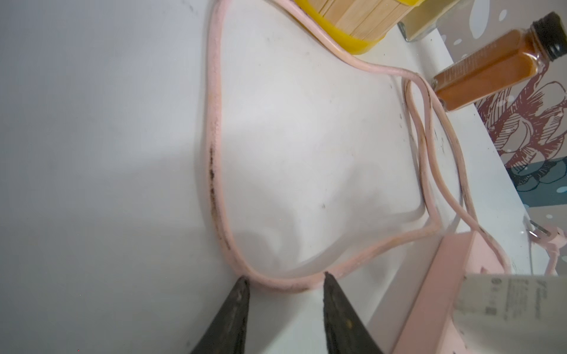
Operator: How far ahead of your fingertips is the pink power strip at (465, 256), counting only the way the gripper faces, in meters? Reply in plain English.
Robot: The forward distance from the fingertips along the approach axis to the pink power strip at (465, 256) is 0.051 m.
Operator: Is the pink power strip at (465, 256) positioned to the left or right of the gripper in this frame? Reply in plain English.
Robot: The pink power strip at (465, 256) is positioned to the gripper's right.
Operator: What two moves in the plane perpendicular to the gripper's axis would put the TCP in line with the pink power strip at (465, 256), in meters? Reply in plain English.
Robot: To line the gripper up with the pink power strip at (465, 256) in its own frame, it should move 0.146 m right and 0.039 m down.
